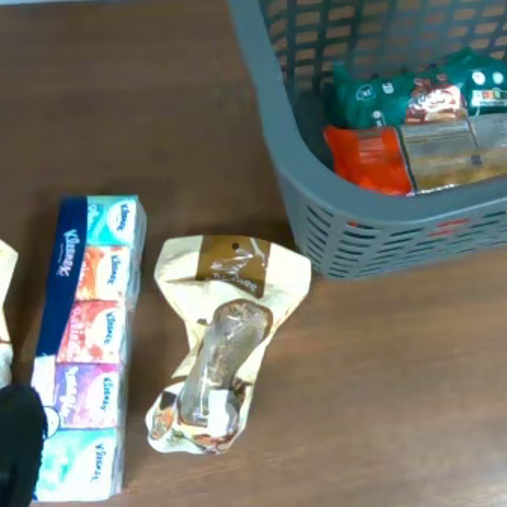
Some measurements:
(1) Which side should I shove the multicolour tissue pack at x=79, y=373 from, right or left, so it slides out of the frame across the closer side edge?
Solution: right
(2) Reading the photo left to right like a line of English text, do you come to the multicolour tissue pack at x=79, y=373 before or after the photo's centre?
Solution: before
